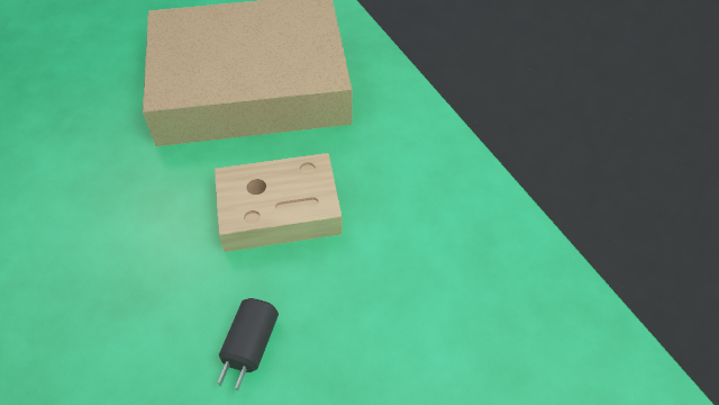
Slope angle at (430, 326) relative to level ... 0°
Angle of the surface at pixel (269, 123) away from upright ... 0°
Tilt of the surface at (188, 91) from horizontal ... 0°
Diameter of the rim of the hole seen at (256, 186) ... 0.016 m
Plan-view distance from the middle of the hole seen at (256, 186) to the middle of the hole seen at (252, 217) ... 0.030 m
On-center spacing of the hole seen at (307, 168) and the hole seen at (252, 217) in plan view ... 0.065 m
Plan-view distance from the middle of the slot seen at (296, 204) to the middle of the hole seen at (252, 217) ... 0.037 m
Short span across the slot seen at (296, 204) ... 0.009 m
